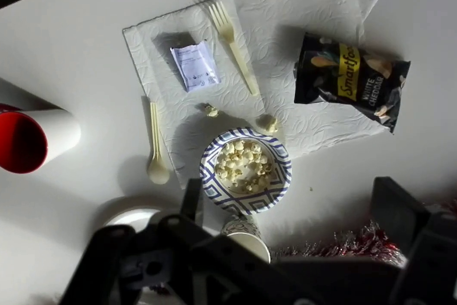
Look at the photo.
<question>Would pulling the small packet near <196, 66> toward the red-white mug mean dragging it to the right in the image?</question>
<answer>no</answer>
<question>Is the claim 'the black snack bag near <349, 77> is not on the right side of the photo' correct?</question>
<answer>no</answer>
<question>If this photo were flipped left-to-right, would the red-white mug be to the right or left of the small packet near <196, 66>?</question>
<answer>right</answer>
<question>Is it a mistake to think the small packet near <196, 66> is larger in real life than the popcorn bowl near <280, 159>?</question>
<answer>yes</answer>
